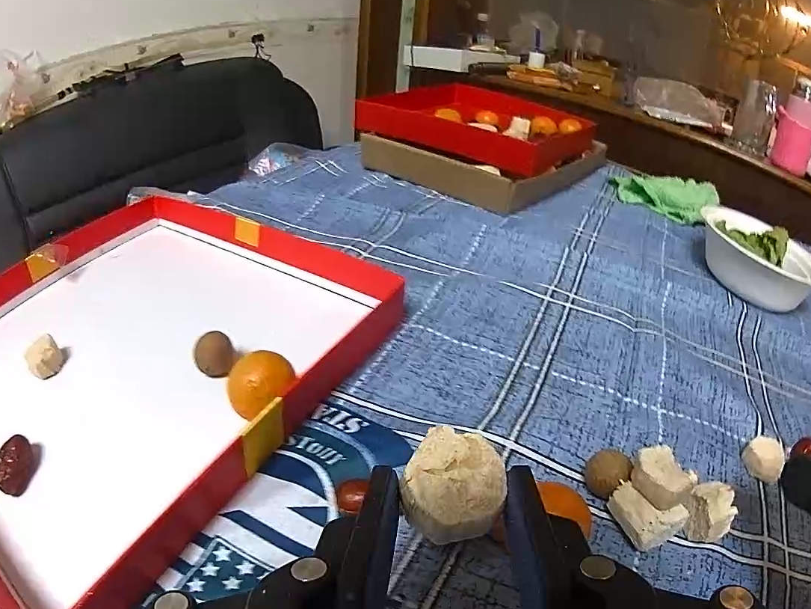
> Can I get the width of the small beige chunk @ (453,482)? [centimeters]
2.7 centimetres
> How far are the big red tray @ (146,449) and the small beige chunk @ (453,482) from each other? [centimeters]
15.2 centimetres
> What is the depth value of the small beige chunk @ (453,482)? [centimeters]
11.2 centimetres
> What is the depth value of the big red tray @ (146,449)? [centimeters]
17.6 centimetres
